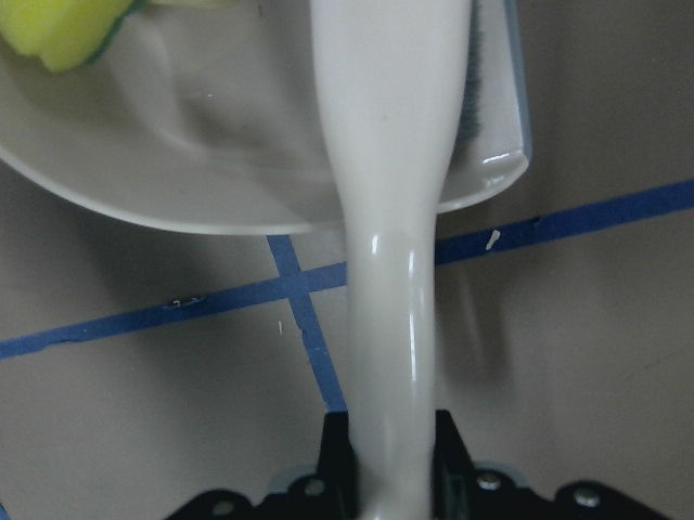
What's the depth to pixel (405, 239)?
about 13 centimetres
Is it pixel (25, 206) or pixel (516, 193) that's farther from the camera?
pixel (25, 206)
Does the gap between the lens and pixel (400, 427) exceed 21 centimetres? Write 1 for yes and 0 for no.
0
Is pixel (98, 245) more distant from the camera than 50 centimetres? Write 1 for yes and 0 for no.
0
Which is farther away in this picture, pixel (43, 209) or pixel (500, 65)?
pixel (43, 209)
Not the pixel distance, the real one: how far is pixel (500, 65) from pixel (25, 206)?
about 21 centimetres
